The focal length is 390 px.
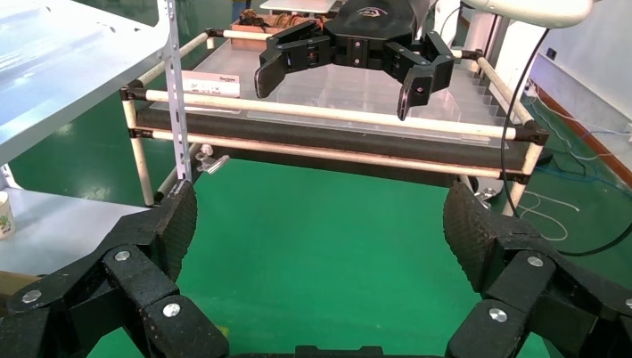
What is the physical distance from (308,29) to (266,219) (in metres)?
0.425

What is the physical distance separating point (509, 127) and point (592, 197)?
1658mm

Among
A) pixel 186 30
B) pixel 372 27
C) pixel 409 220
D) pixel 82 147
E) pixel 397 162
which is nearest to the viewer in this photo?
pixel 372 27

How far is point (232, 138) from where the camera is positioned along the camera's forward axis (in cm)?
105.7

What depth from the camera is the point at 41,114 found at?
0.392 metres

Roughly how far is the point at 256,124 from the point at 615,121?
2414 mm

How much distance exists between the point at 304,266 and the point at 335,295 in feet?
0.230

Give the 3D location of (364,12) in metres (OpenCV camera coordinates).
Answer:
(0.041, -0.144, 0.335)

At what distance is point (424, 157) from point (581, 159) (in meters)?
2.070

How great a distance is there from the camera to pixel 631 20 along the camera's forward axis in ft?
7.798

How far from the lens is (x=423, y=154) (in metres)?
0.994

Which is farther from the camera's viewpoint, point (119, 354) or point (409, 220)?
point (409, 220)

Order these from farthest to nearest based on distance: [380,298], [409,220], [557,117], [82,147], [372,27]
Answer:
[557,117] > [82,147] > [409,220] > [380,298] > [372,27]

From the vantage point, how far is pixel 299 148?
3.382ft

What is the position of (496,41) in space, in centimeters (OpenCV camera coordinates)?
(77.0, -58.9, 166.7)

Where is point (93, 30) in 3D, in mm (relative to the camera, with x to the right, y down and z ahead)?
(-360, -239, 604)

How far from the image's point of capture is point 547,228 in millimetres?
1948

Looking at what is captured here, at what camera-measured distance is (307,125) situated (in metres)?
1.066

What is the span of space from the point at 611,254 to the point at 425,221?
164.0cm

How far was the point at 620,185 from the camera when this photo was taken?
2299 mm

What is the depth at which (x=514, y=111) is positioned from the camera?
104.3 cm

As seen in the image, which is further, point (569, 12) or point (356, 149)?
point (356, 149)

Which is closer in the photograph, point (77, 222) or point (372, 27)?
point (372, 27)
